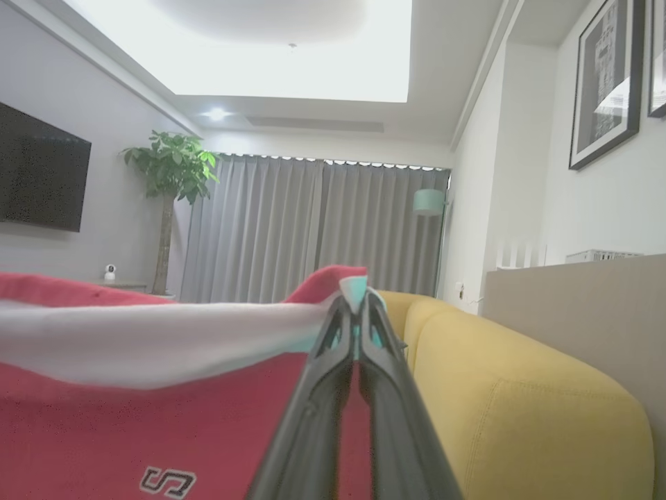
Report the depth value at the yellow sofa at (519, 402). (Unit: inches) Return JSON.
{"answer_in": 19.5}
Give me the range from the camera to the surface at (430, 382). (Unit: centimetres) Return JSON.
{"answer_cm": 94.8}
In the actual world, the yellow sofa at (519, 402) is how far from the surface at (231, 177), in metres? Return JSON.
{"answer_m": 4.221}
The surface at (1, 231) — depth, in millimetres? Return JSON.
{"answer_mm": 2254}
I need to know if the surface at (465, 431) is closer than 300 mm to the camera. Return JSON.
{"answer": false}
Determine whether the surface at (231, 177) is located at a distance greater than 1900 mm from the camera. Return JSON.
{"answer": true}
